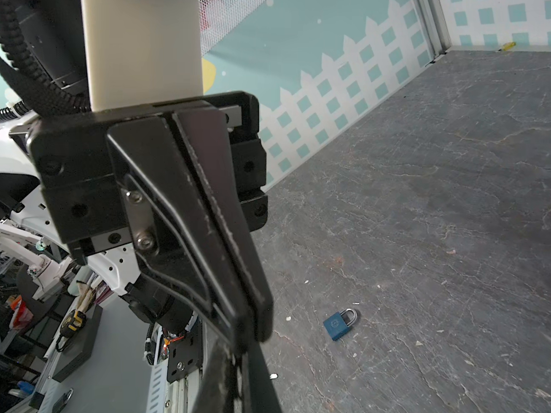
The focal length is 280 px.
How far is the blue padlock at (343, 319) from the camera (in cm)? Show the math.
True size ≈ 4.6 cm
Edge pixels: (328, 332), (356, 310)
Size in the image = √((356 − 328)² + (332 − 310)²) = 36 px
Distance from the camera = focal length × true size ÷ size in the image = 280 × 4.6 ÷ 36 = 35.8 cm
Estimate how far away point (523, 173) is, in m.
0.346
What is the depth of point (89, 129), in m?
0.105
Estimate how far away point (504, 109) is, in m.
0.427
